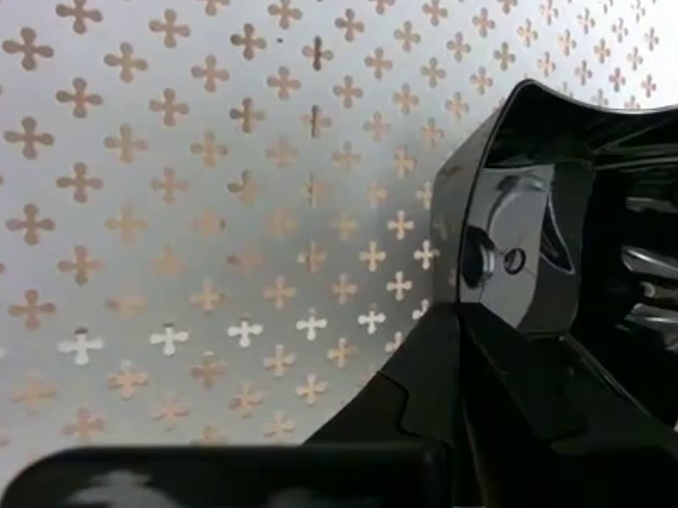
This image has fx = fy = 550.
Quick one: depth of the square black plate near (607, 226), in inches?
About 5.6in
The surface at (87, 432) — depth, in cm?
About 12.0cm
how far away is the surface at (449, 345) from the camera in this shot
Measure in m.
About 0.086m
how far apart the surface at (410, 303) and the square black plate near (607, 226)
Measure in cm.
About 5.7cm
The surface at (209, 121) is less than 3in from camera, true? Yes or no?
No
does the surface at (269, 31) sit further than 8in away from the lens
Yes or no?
No
